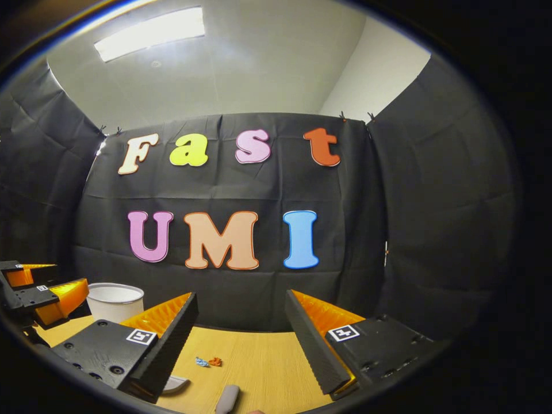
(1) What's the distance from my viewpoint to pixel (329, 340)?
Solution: around 66 mm
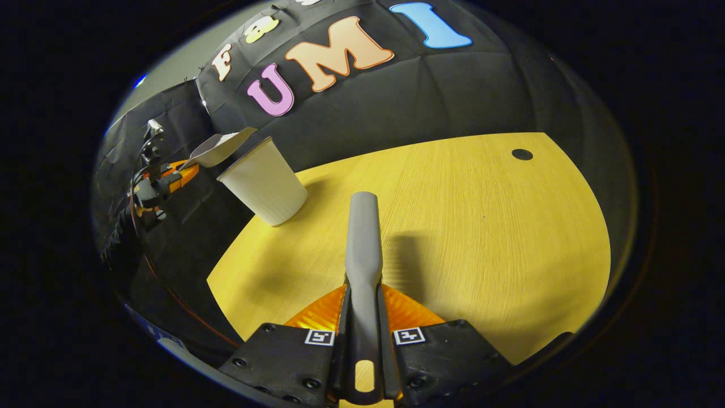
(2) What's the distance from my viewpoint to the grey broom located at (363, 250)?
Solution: around 146 mm
